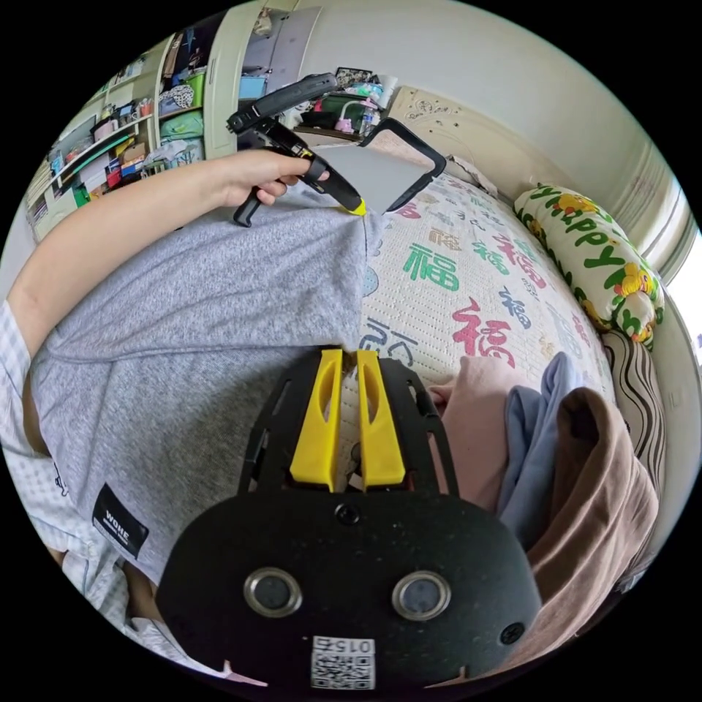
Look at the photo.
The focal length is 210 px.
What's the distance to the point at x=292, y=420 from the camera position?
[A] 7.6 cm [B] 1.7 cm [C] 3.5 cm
A

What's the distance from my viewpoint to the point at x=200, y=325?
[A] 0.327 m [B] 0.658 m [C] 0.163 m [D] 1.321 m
C

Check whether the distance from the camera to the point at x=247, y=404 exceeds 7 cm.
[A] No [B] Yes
B

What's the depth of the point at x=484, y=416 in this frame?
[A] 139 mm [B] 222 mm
A

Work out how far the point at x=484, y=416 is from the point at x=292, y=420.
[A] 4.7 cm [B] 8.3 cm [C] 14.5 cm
C

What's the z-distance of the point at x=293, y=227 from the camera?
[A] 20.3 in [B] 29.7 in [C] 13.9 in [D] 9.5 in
D

